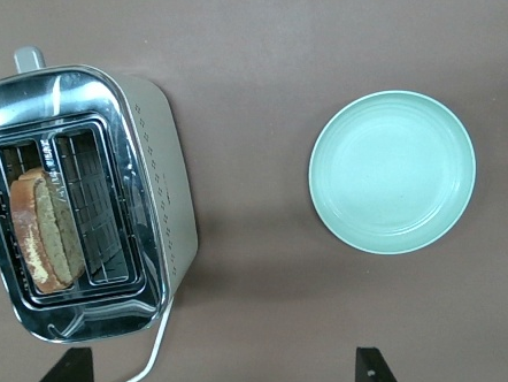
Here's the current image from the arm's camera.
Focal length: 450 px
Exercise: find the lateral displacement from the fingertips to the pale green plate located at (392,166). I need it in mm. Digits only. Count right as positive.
+180
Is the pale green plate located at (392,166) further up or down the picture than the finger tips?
up
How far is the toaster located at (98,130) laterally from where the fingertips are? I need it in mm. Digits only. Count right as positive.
-122
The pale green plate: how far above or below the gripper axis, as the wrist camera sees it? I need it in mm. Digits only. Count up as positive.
+55
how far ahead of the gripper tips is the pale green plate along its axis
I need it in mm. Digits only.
390
